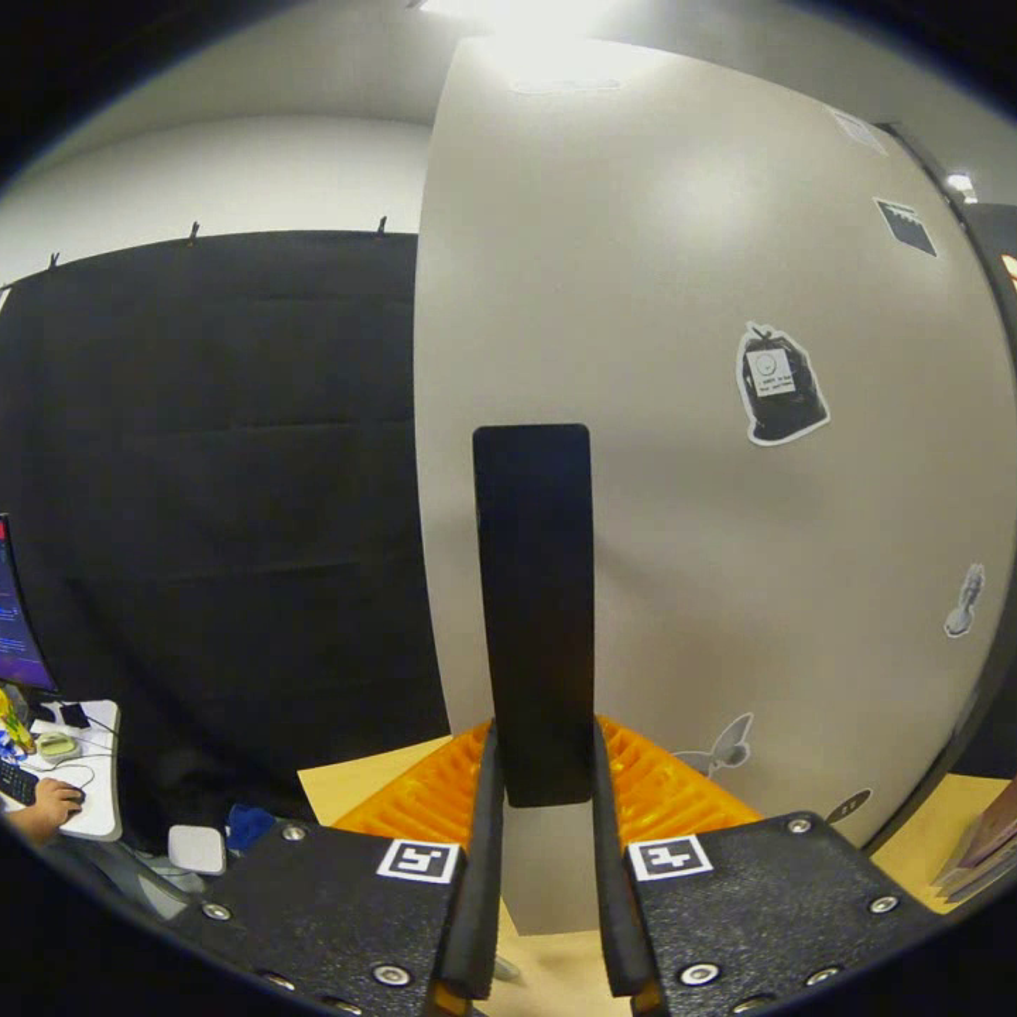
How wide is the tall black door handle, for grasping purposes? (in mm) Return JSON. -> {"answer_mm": 29}
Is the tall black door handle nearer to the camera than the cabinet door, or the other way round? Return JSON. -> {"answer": "tall black door handle"}
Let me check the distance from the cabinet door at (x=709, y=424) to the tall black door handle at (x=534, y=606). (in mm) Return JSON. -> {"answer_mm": 99}
